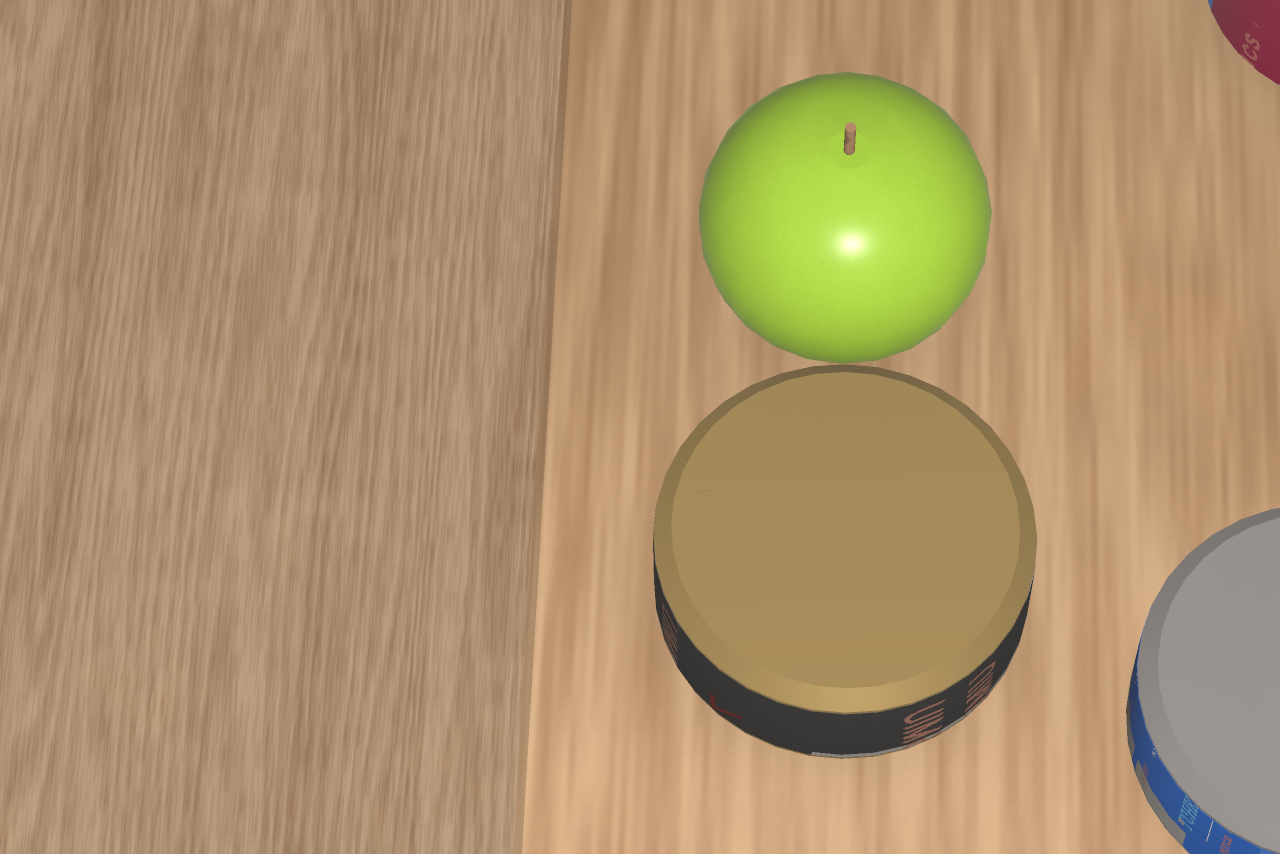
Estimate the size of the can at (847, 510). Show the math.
True span ≈ 8.8 cm
Edge pixels: (824, 756), (861, 366)
Apparent span = √((861 - 824)² + (756 - 366)²) = 392 px
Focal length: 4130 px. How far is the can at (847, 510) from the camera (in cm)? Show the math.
Distance from the camera = focal length × true span / apparent span = 4130 × 8.8 / 392 = 92.7 cm
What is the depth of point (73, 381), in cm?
183.9
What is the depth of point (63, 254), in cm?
186.8
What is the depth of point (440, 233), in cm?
187.0
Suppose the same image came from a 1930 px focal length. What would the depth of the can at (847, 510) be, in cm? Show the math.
Distance from the camera = focal length × true span / apparent span = 1930 × 8.8 / 392 = 43.3 cm
